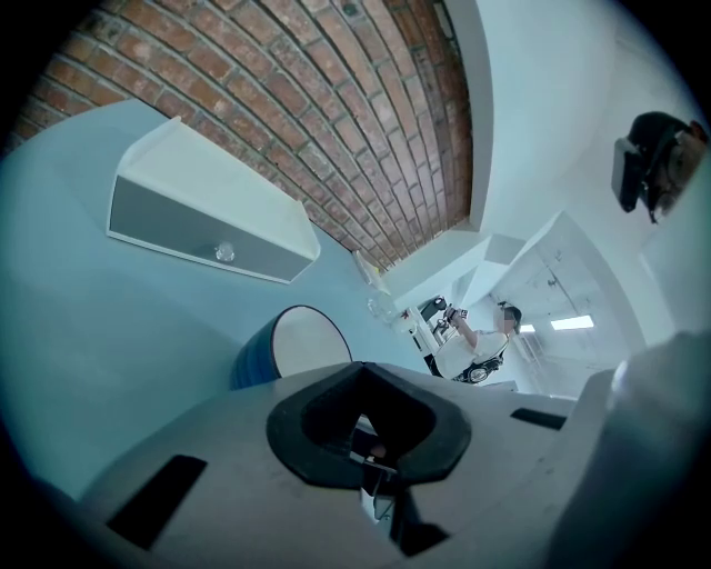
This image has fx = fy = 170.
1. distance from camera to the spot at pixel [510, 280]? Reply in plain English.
The camera is separated from the spot at pixel [510, 280] by 336.0 centimeters.
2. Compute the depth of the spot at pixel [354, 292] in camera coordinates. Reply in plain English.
The distance from the camera to the spot at pixel [354, 292] is 51.4 centimeters.
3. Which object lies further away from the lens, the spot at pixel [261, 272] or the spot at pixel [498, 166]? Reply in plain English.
Looking at the spot at pixel [261, 272] and the spot at pixel [498, 166], the one further back is the spot at pixel [498, 166].
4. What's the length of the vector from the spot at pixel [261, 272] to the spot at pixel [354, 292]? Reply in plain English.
In the real scene, the spot at pixel [261, 272] and the spot at pixel [354, 292] are separated by 33.0 centimeters, point to point.
